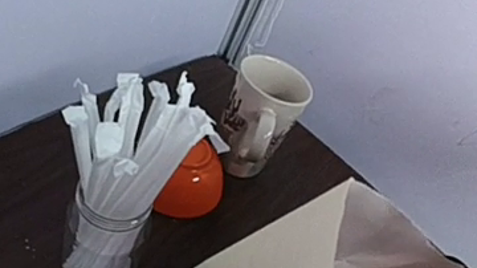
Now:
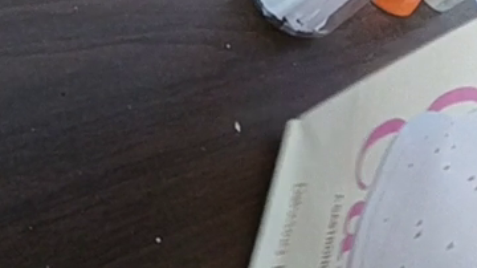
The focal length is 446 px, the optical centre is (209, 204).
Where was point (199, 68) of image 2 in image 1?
out of view
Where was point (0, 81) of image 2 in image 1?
out of view
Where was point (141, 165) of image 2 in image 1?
out of view
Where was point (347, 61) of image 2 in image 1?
out of view
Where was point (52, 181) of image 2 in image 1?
out of view
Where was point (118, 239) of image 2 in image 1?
out of view
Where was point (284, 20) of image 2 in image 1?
out of view
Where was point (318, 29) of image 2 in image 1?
out of view
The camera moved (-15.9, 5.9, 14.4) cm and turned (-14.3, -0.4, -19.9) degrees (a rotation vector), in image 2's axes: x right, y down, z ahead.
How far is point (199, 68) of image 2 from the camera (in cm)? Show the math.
Match in image 1: out of view, so can't triangulate
Depth ≈ 23.7 cm
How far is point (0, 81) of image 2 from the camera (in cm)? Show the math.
Match in image 1: out of view, so can't triangulate
Depth ≈ 18.3 cm
